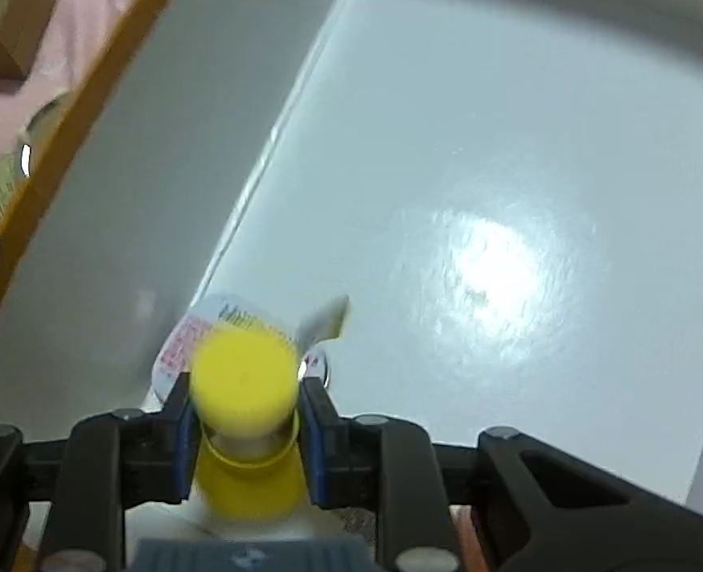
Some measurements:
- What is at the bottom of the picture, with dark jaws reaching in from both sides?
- It is a robotic gripper closed around an object.
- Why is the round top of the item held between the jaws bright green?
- It isn't green; the round top is yellow.
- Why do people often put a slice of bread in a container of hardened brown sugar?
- The sugar absorbs moisture from the bread and becomes soft again.
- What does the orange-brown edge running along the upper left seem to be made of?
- It seems to be made of wood.
- What's the distance to the yellow-capped bottle at pixel x=241, y=390 from the camera position (cm)? Return JSON.
- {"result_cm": 11.3}
